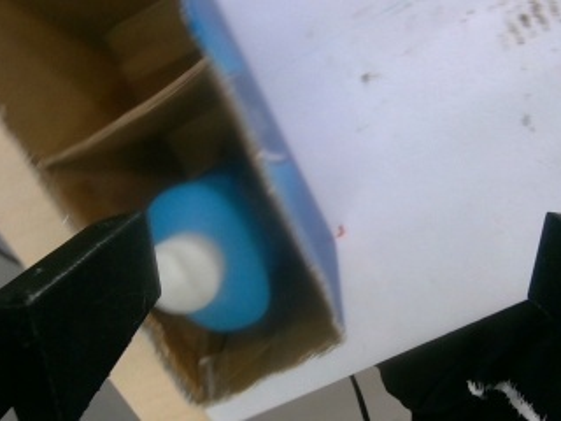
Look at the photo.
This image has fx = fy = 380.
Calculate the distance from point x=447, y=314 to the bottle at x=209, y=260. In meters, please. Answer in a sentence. As the crow flies, point x=447, y=314 to the bottle at x=209, y=260 is 0.291 m.
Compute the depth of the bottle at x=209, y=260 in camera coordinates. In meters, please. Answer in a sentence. The estimated depth of the bottle at x=209, y=260 from the camera is 0.161 m.
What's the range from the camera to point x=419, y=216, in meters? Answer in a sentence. The distance between the camera and point x=419, y=216 comes out to 0.340 m.
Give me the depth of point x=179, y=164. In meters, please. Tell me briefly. Measured from the camera, point x=179, y=164 is 0.340 m away.
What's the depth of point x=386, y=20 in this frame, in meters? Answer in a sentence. The distance between the camera and point x=386, y=20 comes out to 0.303 m.
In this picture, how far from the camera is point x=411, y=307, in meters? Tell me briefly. In camera coordinates, point x=411, y=307 has a depth of 0.363 m.
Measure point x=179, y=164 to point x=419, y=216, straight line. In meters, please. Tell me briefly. Point x=179, y=164 and point x=419, y=216 are 0.220 m apart.
